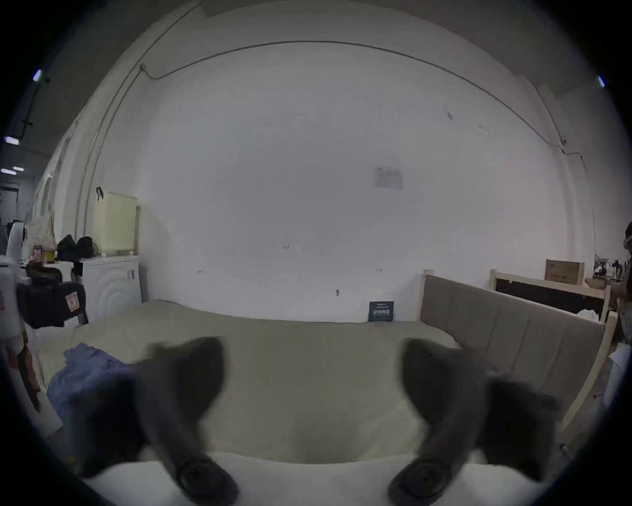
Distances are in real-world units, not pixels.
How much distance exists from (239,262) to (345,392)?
38.94 inches

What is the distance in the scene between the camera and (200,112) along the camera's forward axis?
3.748ft

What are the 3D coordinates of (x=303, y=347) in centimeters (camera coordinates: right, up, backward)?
(-5.7, -43.2, -79.7)

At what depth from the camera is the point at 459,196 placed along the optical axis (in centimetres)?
115.2

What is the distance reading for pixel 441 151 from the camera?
1.138 meters

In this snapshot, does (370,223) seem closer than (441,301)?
No

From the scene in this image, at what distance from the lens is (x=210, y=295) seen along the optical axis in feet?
3.863

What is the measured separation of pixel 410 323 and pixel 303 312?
701 millimetres

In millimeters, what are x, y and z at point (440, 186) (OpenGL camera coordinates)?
(935, 500, -1152)

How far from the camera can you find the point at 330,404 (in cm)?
43.8

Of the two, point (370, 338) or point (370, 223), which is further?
point (370, 223)

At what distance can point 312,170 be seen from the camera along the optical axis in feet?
3.808

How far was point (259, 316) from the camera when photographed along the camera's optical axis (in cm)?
117.7

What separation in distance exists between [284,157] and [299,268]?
75.7cm

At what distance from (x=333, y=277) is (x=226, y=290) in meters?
0.730

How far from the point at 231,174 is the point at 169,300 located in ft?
3.636

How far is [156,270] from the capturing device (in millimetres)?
1178

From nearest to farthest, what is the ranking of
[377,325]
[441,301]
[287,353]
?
[287,353], [441,301], [377,325]

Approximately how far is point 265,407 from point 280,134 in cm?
149.8

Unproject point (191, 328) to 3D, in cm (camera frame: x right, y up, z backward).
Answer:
(-67.7, -40.7, -82.3)

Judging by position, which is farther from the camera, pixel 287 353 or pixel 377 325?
pixel 377 325

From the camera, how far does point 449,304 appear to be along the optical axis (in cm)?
79.7

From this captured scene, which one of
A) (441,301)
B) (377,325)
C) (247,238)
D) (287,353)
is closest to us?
(287,353)
